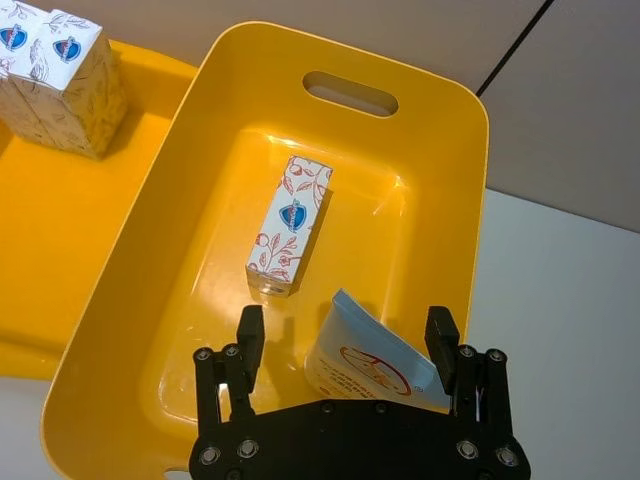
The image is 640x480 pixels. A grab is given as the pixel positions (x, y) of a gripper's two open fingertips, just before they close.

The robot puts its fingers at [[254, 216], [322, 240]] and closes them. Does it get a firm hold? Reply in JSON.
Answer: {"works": true}

